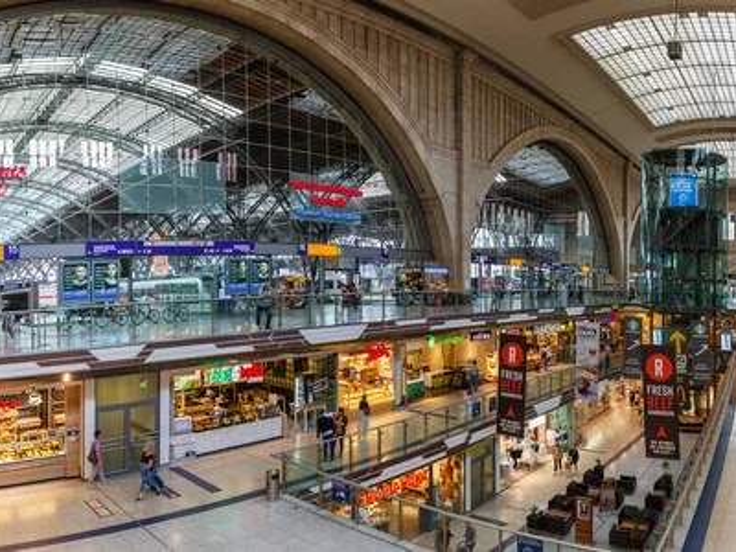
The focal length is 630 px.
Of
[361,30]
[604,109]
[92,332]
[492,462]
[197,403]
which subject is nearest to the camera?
[92,332]

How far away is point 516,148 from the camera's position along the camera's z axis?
125ft

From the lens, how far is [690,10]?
96.4 feet

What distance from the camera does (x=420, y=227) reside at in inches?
1290

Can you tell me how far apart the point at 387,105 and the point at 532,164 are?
1981 centimetres

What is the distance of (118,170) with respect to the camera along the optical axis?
2273 centimetres

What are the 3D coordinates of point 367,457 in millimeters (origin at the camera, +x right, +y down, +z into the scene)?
(-1, 4551, 15992)

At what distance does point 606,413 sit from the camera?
3383cm

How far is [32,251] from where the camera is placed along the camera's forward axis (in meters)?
20.2

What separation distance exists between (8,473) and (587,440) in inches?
905

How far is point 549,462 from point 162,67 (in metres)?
22.2

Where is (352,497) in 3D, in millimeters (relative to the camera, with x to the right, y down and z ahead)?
(-293, 4426, 12740)

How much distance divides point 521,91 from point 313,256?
19093 mm

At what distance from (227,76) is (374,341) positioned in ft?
39.6

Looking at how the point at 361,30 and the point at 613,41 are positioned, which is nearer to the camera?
the point at 361,30

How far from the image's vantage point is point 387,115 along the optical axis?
1157 inches

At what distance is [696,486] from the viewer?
14.8m

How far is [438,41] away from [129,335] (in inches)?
883

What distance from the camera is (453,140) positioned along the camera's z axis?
3303 cm

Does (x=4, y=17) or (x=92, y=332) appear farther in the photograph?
(x=4, y=17)

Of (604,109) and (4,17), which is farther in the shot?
(604,109)

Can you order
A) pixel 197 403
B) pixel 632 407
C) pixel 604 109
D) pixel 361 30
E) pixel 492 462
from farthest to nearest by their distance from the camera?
pixel 604 109, pixel 632 407, pixel 361 30, pixel 492 462, pixel 197 403

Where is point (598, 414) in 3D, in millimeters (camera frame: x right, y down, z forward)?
(12477, 7511, 33257)
